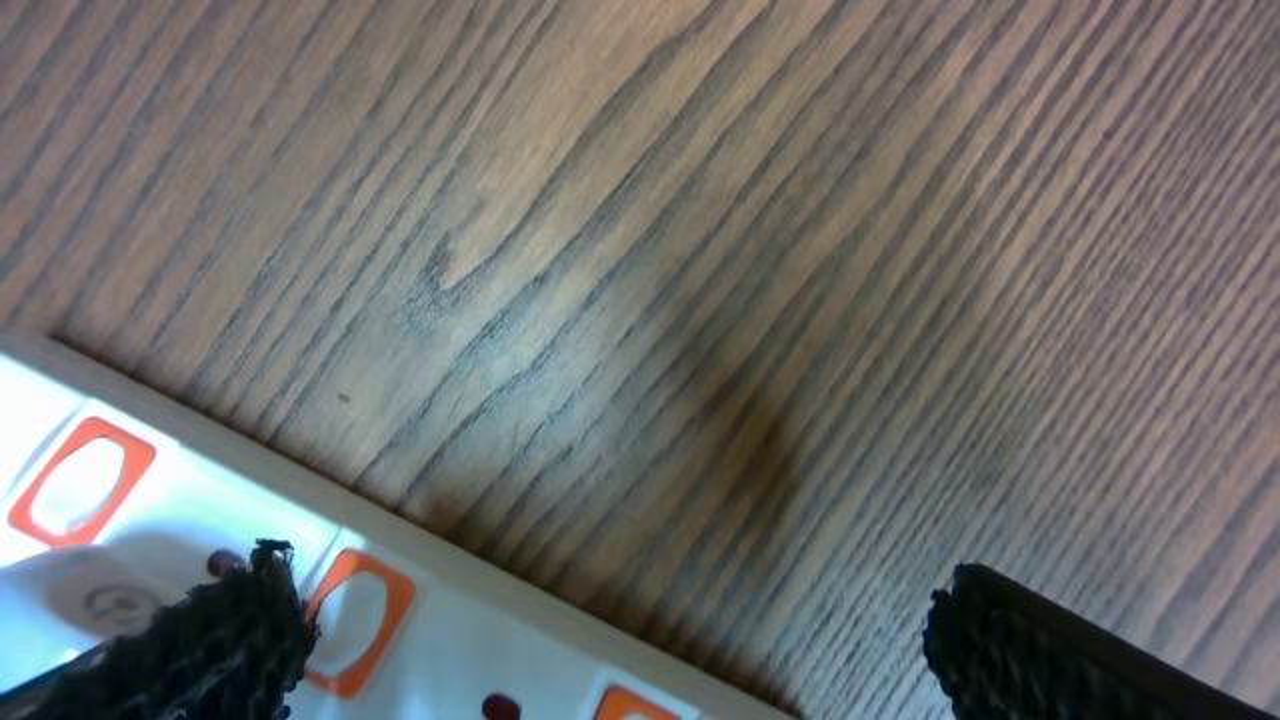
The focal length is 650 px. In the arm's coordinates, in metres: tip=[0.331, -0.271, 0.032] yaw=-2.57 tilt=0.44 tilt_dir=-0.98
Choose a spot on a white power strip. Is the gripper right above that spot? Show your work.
White power strip: at (131, 477)
Going straight down, the gripper lands at: (636, 526)
Offset right in the picture ≈ -0.090 m
Offset up in the picture ≈ 0.013 m
Picture right, in the arm's axes = (cos(yaw), sin(yaw)) = (cos(-2.57), sin(-2.57)) = (-0.841, -0.541)
Picture up, in the arm's axes = (-sin(yaw), cos(yaw)) = (0.541, -0.841)
Move = offset right · picture right + offset up · picture up = -0.090 · (-0.841, -0.541) + 0.013 · (0.541, -0.841) = (0.083, 0.038) m
Target = tip + move = (0.331, -0.271) + (0.083, 0.038) = (0.414, -0.233) m
Distance to move = √(0.083² + 0.038²) = 0.091 m
Lined up (within 0.02 m)? 0.091 ≥ 0.02, so no
